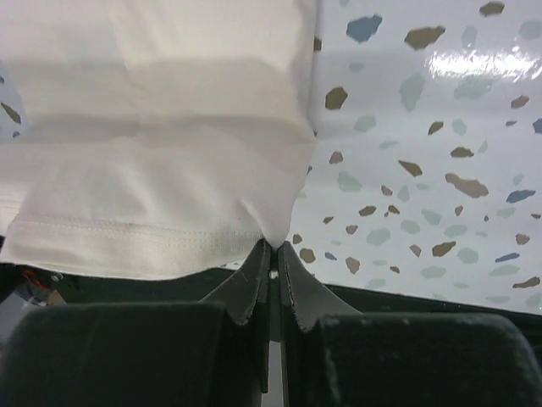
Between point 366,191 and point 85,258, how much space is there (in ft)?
0.600

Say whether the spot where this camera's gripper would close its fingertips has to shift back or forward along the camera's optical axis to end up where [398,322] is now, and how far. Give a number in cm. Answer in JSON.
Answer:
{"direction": "back", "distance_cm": 11.7}

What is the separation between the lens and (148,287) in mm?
387

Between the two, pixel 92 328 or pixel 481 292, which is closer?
pixel 92 328

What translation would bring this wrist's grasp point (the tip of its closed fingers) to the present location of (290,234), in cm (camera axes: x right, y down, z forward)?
(1.2, 0.4, 14.2)

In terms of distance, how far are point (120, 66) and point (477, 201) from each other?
0.864 ft

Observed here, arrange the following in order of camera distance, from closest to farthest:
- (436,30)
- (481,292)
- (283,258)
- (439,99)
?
(283,258) < (436,30) < (439,99) < (481,292)

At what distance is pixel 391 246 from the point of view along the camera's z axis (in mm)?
272

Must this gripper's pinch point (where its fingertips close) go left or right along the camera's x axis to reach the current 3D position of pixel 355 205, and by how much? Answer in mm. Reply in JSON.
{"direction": "right", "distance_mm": 61}

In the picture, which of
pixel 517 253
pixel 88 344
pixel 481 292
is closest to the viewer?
pixel 88 344

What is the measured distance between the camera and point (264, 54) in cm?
19.8

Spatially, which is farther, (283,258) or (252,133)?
(252,133)

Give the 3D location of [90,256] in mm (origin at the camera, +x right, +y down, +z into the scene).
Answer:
(-84, 21, 148)

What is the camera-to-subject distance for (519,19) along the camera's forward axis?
0.163 m

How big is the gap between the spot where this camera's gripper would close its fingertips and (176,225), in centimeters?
4.4

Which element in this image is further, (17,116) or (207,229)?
(17,116)

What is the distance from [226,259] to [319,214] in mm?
133

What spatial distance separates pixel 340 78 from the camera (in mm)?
200

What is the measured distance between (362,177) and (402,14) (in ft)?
0.339

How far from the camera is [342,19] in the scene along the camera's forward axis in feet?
0.593

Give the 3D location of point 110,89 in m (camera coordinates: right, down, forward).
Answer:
(-0.121, -0.087, 0.240)

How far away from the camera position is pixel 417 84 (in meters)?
0.192

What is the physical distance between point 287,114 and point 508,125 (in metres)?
0.131

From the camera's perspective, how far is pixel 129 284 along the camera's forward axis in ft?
1.284

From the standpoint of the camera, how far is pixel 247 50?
0.199 m

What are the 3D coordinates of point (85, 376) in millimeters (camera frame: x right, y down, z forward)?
(-17, 15, 30)

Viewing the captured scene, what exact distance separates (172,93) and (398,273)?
9.08 inches
